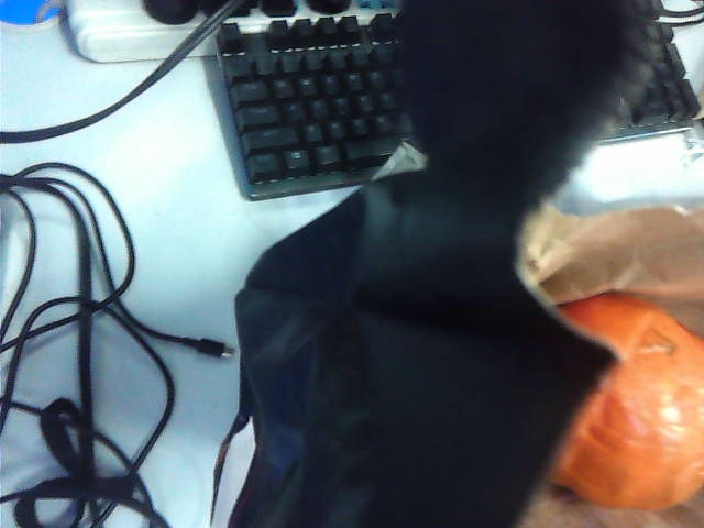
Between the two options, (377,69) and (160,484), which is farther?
(377,69)

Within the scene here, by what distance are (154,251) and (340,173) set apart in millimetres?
150

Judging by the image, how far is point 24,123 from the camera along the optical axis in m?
0.366

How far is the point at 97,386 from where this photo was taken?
0.325 meters

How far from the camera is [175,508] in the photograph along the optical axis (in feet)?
1.032

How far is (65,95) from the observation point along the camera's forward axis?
37.9 cm

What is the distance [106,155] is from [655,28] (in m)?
0.530

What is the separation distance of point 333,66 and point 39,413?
0.314 meters

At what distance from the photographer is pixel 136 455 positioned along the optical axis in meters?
0.319

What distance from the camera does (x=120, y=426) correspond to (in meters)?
0.322

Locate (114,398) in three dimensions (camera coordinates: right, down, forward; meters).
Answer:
(-0.160, 0.087, 0.326)

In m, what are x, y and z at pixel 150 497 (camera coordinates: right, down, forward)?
(-0.130, 0.143, 0.309)

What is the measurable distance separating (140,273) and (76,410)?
3.80 inches

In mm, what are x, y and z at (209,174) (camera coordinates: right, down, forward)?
(-117, -70, 386)

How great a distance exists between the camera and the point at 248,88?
380mm

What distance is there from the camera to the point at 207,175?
1.264 feet

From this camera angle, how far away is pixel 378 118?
0.398 meters

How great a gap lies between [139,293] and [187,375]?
67 mm

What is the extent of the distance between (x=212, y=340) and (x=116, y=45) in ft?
0.773
